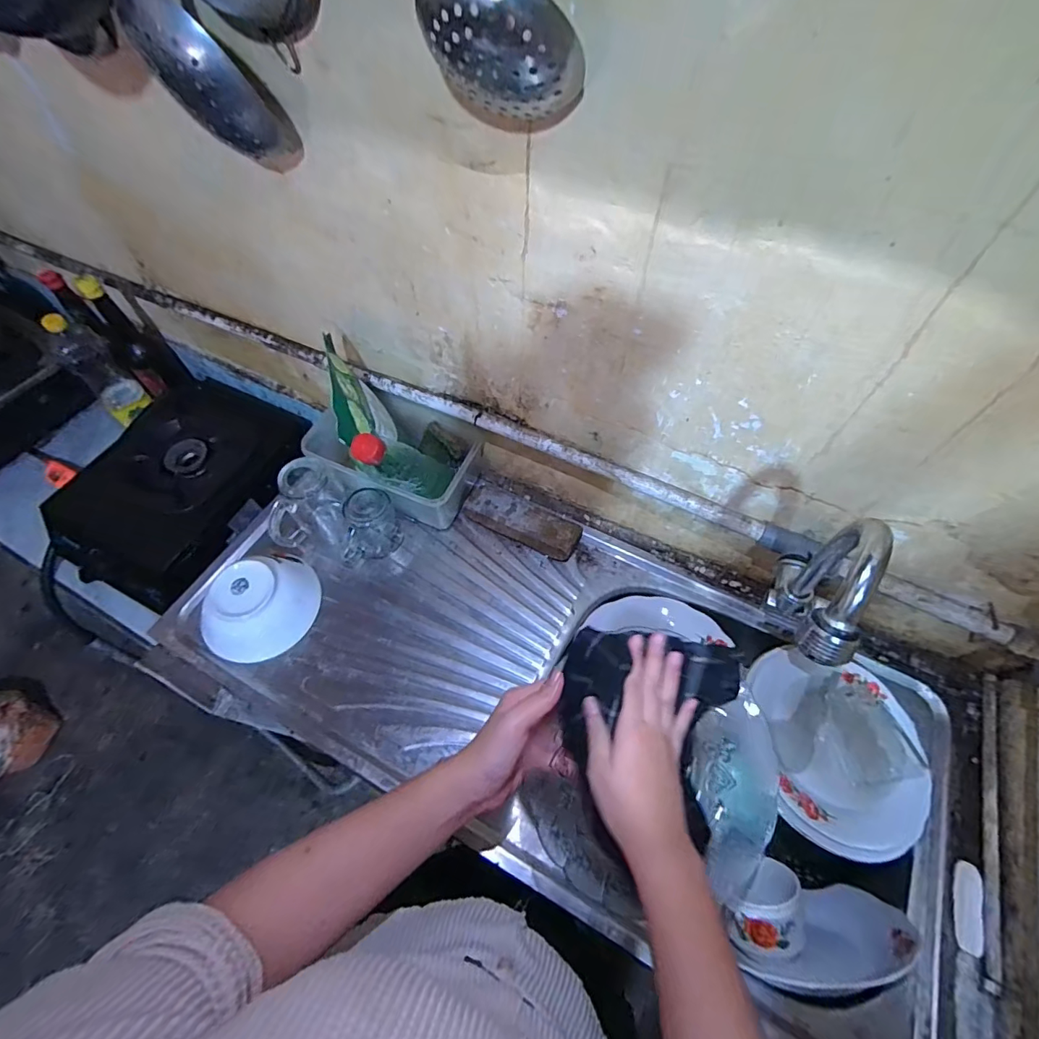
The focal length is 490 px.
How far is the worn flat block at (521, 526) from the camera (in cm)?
73.0
